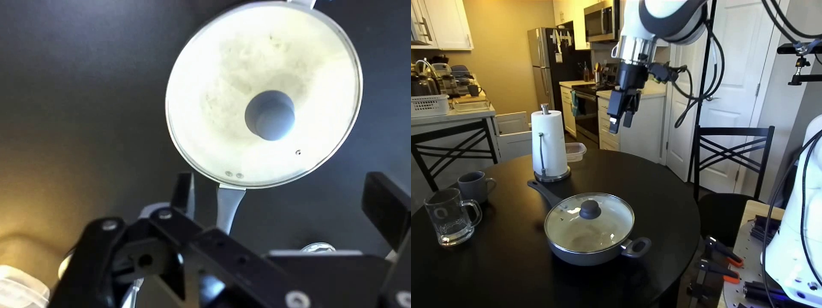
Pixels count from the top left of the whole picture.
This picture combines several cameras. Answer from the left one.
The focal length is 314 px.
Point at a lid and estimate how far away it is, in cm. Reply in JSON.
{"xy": [219, 86], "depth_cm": 48.1}
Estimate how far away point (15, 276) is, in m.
0.587
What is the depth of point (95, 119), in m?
0.493
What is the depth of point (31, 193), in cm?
54.5
